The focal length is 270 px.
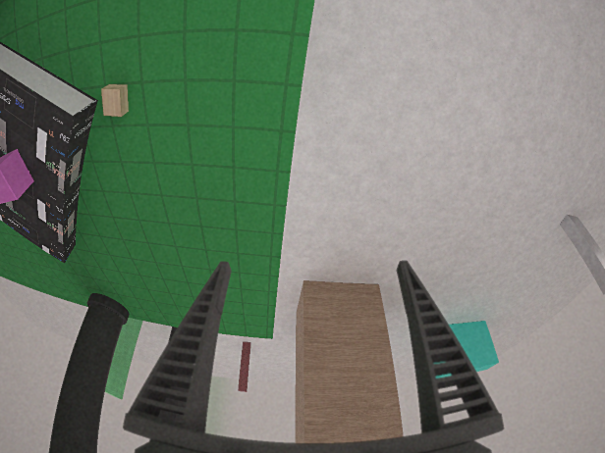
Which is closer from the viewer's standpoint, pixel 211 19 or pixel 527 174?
pixel 211 19

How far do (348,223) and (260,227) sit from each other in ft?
3.806

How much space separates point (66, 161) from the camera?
175 millimetres

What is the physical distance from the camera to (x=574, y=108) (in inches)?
32.54

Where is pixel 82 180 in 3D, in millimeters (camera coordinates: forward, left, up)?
(231, 242, 49)

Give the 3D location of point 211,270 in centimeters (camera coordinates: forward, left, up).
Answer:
(33.3, 11.5, -5.6)

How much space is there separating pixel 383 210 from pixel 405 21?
89.2 centimetres

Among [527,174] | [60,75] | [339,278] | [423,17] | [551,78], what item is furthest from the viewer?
[339,278]

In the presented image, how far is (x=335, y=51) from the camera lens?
2.704 feet

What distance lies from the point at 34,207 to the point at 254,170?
0.270m

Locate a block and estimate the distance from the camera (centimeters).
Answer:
(115, 100), 16.4 centimeters

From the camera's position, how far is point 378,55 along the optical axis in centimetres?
82.6

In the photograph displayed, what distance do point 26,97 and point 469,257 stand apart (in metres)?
2.067

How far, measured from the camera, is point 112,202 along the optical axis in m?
0.253

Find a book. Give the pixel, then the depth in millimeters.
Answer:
(37, 138), 154 millimeters

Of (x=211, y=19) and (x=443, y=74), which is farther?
(x=443, y=74)

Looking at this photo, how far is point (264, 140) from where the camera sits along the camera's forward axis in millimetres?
212

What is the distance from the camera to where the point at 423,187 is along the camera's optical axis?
4.069ft

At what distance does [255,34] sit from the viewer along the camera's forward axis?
0.500ft
